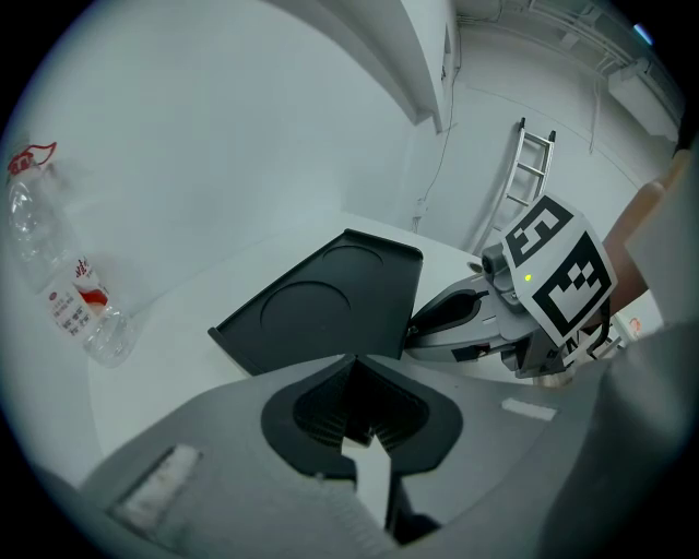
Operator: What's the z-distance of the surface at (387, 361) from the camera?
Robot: 9.5 centimeters
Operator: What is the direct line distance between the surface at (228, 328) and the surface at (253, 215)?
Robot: 29.8 centimeters
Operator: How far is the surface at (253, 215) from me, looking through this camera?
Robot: 32.3 centimeters
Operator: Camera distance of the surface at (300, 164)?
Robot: 36.7 centimeters
